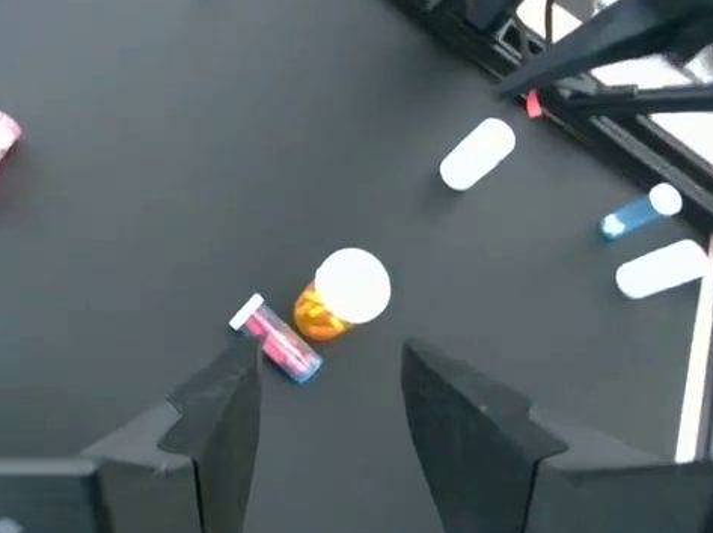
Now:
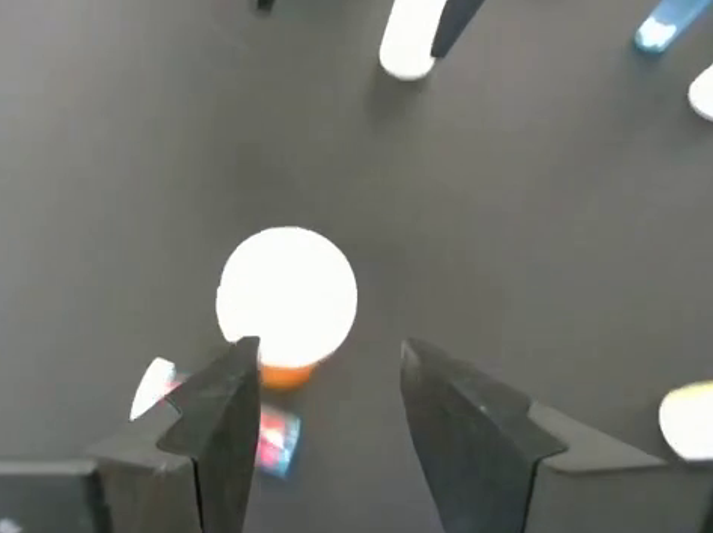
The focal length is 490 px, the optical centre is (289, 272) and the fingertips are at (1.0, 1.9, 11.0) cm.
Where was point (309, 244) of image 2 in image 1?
[372, 263]
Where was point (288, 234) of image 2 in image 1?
[362, 253]
